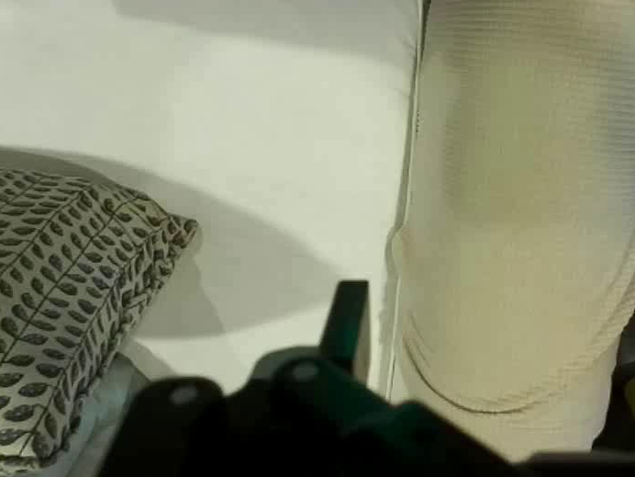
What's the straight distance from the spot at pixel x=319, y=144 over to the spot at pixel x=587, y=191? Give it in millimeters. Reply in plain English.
316mm or so.
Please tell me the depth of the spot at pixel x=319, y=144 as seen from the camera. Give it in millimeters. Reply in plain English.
It's roughly 808mm from the lens.
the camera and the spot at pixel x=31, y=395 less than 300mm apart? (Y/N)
N
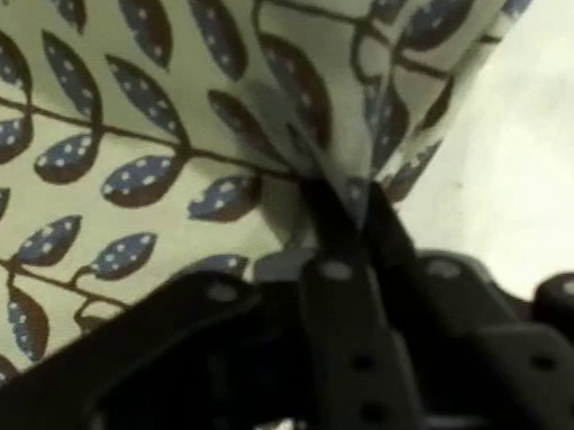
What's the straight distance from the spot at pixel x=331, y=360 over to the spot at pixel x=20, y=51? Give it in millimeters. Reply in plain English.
125mm or so.
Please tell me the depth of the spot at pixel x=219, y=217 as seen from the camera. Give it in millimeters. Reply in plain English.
It's roughly 189mm from the lens.
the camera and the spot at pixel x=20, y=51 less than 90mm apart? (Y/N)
N
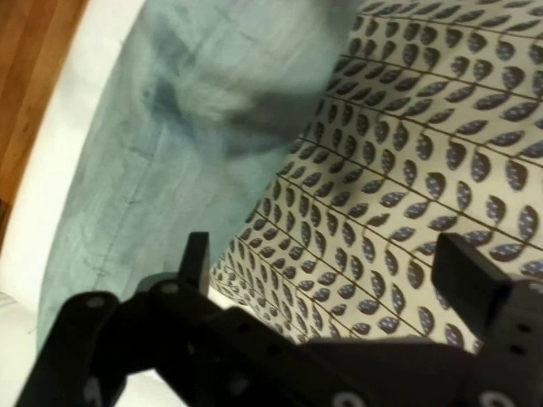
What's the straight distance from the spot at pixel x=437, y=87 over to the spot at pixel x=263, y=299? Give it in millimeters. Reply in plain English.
261mm or so.
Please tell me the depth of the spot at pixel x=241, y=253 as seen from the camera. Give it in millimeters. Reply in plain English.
It's roughly 458mm from the lens.
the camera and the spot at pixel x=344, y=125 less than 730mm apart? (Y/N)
Y
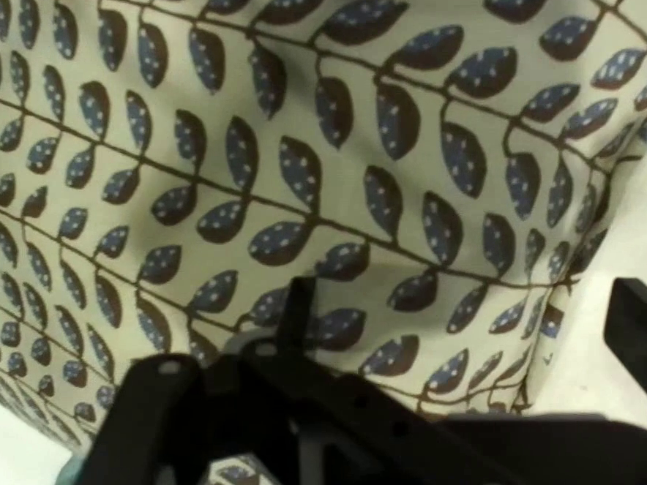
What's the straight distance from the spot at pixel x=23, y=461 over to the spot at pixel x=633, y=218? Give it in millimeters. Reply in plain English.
511mm or so.
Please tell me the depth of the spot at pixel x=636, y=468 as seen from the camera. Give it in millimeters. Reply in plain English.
It's roughly 81mm from the lens.
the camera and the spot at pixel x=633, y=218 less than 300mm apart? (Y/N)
Y
